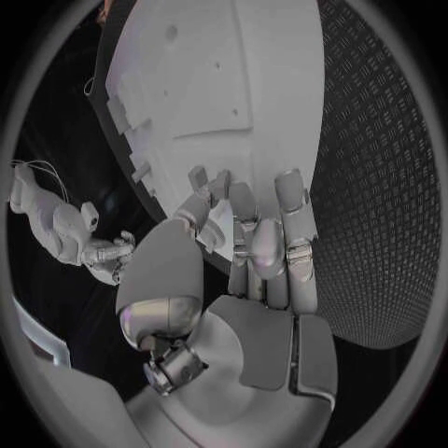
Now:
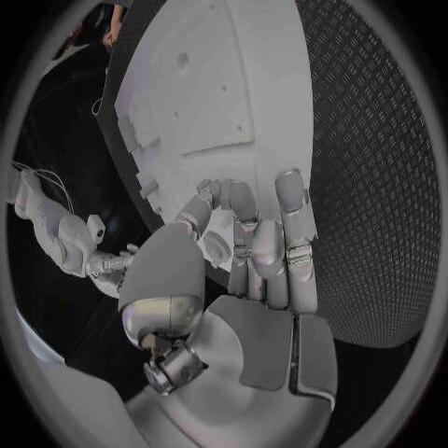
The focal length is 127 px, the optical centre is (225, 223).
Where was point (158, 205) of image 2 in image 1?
[152, 187]
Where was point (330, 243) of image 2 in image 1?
[328, 245]
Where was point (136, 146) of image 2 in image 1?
[127, 127]
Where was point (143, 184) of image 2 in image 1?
[136, 165]
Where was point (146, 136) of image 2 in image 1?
[136, 117]
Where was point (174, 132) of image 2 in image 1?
[165, 113]
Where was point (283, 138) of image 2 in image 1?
[286, 128]
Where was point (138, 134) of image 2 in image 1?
[129, 116]
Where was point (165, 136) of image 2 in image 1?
[156, 117]
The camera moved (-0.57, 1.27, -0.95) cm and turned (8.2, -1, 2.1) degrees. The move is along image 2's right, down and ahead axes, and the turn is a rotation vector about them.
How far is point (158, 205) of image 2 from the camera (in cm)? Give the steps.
In image 1: (152, 187)
Lens distortion: too large to triangulate
Depth by eye ≈ 28.9 cm
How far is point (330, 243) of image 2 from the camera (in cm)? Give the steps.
In image 1: (328, 245)
Lens distortion: too large to triangulate
Depth by eye ≈ 11.7 cm
